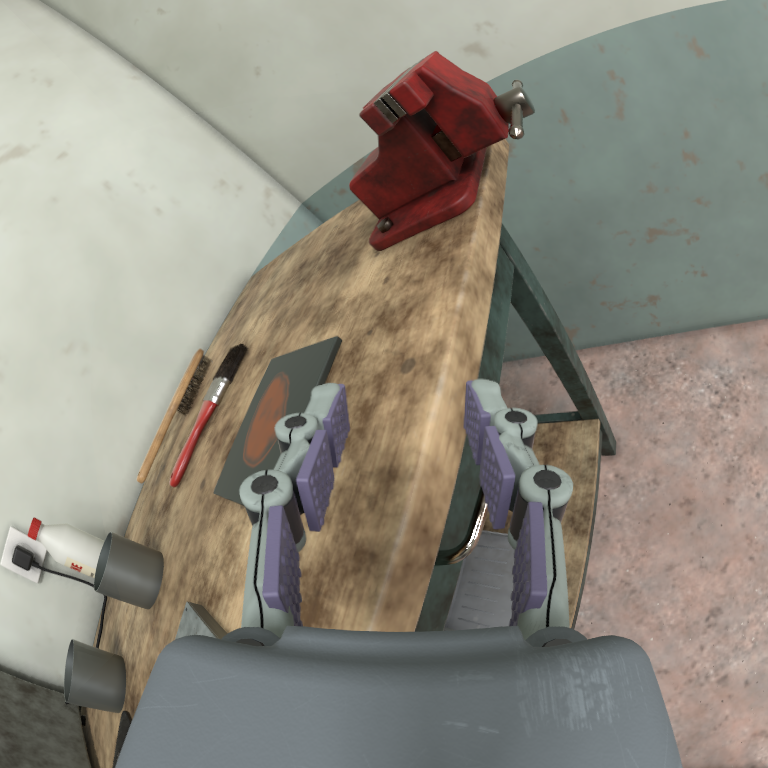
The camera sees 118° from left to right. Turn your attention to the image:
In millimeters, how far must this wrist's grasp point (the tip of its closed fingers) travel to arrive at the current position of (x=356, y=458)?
98

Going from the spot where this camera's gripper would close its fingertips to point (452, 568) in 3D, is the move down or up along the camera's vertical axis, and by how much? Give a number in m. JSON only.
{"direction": "down", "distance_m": 0.144}

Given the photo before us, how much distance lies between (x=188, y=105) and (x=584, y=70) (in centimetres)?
94.3

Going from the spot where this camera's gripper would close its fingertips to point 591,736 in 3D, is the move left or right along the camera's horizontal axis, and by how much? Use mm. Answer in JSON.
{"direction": "right", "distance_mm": 17}

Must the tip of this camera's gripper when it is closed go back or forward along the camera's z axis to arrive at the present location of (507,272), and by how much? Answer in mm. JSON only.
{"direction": "forward", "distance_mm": 308}

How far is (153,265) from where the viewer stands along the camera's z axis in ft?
2.166

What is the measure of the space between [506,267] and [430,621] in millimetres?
410

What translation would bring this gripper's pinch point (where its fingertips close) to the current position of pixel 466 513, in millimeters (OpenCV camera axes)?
(66, 100, 178)

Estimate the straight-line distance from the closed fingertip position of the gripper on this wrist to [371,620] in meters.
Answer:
0.102

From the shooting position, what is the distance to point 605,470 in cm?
90.3

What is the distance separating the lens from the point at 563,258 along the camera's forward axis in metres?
0.869

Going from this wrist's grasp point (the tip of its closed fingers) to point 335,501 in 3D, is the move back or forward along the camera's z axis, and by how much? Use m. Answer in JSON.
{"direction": "forward", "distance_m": 0.082}

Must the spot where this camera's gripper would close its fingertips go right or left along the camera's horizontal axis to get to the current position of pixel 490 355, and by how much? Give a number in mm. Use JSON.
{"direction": "right", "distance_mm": 103}

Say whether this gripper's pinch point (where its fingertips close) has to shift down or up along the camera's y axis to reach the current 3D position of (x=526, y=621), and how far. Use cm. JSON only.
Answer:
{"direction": "down", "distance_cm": 3.2}

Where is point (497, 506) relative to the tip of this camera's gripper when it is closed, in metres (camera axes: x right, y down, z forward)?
(0.024, 0.019, -0.039)

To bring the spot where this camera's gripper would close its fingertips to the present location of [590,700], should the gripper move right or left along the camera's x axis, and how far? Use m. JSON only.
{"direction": "right", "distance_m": 0.018}

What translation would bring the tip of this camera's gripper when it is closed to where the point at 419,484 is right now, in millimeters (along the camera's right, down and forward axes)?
(10, 36, 51)

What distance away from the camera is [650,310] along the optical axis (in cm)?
89.2

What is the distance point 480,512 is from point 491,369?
6.62 inches

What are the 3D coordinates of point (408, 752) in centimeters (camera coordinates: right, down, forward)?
(0.3, 4.2, 2.8)
